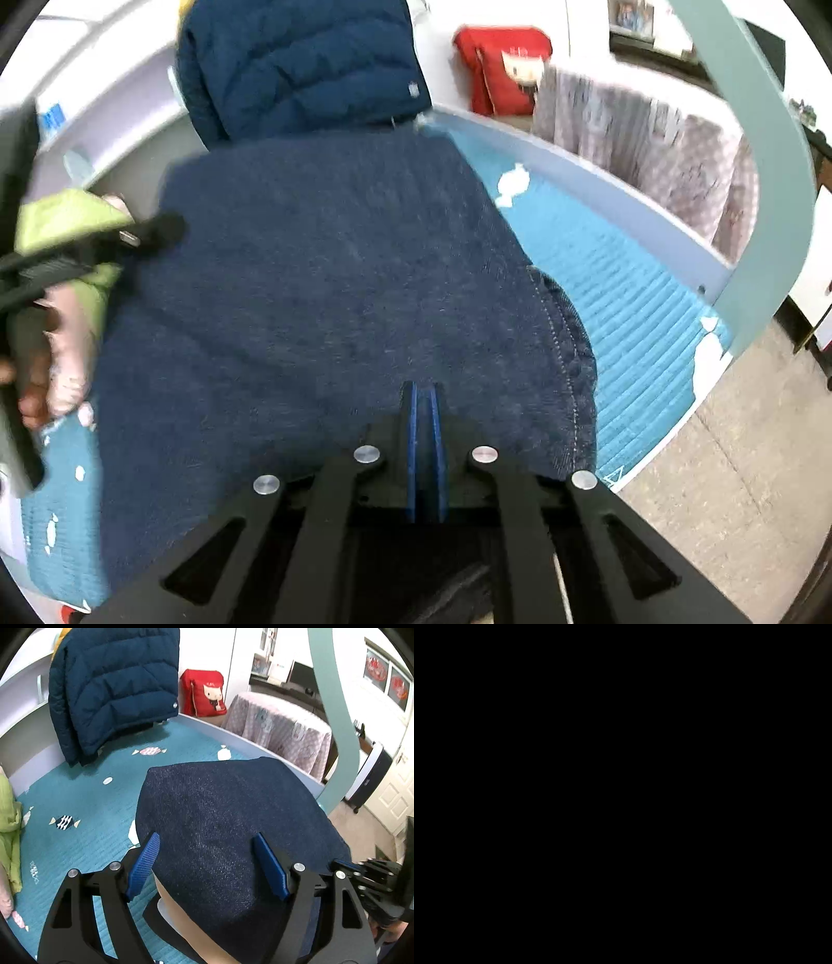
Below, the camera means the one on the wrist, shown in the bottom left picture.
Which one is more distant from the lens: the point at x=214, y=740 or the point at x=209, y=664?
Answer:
point at x=209, y=664
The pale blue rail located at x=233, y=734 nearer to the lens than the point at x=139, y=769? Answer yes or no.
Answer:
no
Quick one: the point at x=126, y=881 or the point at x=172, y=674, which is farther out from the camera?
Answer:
point at x=172, y=674
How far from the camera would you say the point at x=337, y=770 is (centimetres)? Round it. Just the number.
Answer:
46
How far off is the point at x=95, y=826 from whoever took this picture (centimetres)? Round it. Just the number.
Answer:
42
